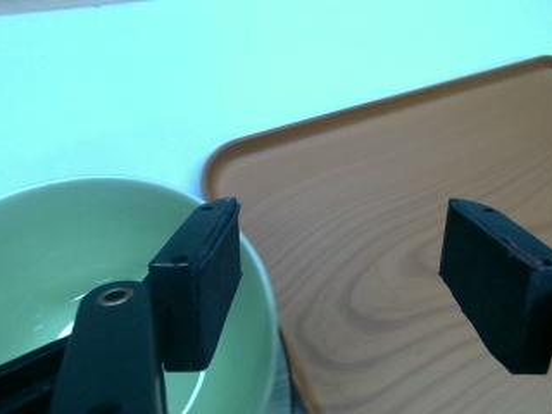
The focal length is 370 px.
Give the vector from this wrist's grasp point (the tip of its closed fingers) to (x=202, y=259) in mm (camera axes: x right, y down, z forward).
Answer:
(-34, 4, -36)

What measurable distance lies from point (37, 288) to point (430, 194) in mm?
227

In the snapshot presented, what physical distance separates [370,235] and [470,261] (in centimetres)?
14.1

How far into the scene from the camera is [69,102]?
0.247m

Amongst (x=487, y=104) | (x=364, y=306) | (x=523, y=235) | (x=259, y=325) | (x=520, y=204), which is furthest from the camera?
(x=487, y=104)

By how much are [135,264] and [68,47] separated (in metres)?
0.183

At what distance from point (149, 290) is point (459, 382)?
0.183 meters

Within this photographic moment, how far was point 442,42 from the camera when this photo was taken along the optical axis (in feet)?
1.140

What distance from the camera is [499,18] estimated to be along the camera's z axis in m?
0.388

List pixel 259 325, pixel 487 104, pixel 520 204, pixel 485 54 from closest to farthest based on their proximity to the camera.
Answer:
pixel 259 325
pixel 520 204
pixel 487 104
pixel 485 54

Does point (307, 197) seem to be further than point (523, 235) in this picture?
Yes

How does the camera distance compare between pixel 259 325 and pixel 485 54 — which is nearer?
pixel 259 325

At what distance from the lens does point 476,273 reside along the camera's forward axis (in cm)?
8.3

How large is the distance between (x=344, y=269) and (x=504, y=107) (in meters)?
0.221

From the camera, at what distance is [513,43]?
36.4cm

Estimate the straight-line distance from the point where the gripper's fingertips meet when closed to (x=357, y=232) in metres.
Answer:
0.119

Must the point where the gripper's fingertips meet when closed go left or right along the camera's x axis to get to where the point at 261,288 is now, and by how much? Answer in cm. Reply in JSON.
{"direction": "left", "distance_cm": 2.4}

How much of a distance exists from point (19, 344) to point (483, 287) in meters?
0.183

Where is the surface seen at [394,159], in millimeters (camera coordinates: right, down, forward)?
(84, -34, 260)

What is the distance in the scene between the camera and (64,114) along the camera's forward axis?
242 millimetres

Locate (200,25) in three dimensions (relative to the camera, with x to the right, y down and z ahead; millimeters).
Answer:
(-60, -147, 304)

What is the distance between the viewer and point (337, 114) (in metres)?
0.263

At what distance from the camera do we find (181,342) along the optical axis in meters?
0.075

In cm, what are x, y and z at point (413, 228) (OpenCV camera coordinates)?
(8.8, 1.4, 23.2)

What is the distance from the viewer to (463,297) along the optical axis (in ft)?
0.291

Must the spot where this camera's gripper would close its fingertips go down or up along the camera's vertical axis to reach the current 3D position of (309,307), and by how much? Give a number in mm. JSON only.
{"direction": "down", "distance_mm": 47}

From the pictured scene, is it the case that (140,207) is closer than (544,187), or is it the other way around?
(140,207)
